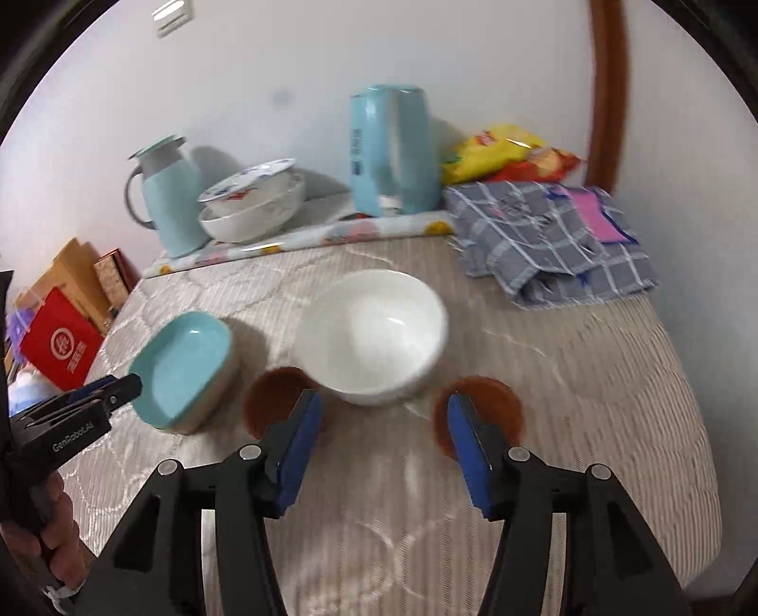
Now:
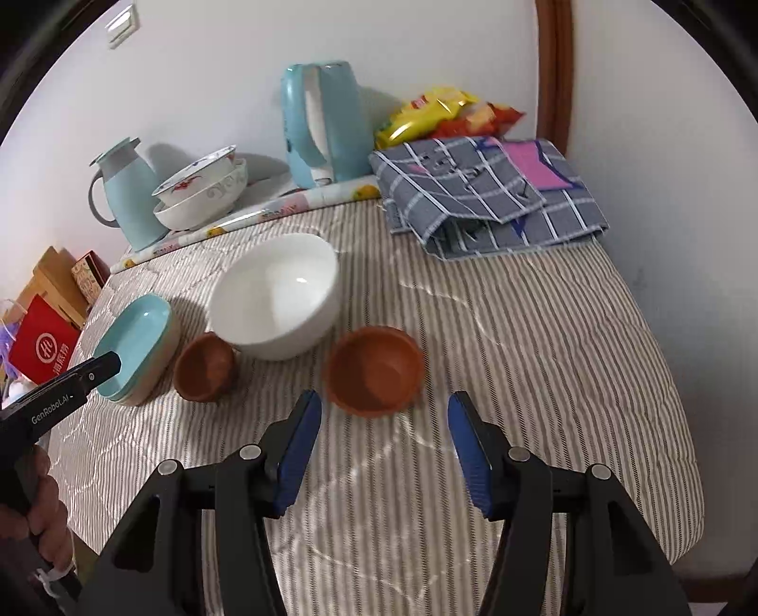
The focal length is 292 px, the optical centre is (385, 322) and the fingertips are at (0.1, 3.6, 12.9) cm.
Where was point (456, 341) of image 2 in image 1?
[539, 391]
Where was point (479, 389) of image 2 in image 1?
[560, 436]
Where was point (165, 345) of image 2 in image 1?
[224, 373]
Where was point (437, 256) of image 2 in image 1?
[517, 304]
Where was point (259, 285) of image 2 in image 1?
[350, 323]
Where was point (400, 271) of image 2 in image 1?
[481, 317]
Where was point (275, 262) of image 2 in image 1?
[367, 300]
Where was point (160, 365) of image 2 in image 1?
[216, 394]
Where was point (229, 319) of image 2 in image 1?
[317, 356]
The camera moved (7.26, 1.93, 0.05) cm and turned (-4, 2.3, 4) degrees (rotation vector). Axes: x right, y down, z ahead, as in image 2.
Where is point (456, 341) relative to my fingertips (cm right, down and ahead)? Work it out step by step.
In image 1: (539, 391)
Lens distortion: too large to triangulate
Depth by eye ≈ 24.0 cm
Right of the camera ≈ 6.0 cm
Down from the camera ≈ 1.6 cm
From the fingertips = (right, down, depth) − fingertips = (6.0, 1.6, 24.0) − (0.1, 3.6, 12.9) = (5.9, -2.0, 11.1) cm
Between the fingers? no
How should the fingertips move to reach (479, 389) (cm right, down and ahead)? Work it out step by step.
In image 1: (560, 436)
Lens distortion: too large to triangulate
Depth by eye ≈ 21.3 cm
Right of the camera ≈ 7.3 cm
Down from the camera ≈ 5.1 cm
From the fingertips = (right, down, depth) − fingertips = (7.3, 5.1, 21.3) − (0.1, 3.6, 12.9) = (7.2, 1.5, 8.4) cm
Between the fingers? no
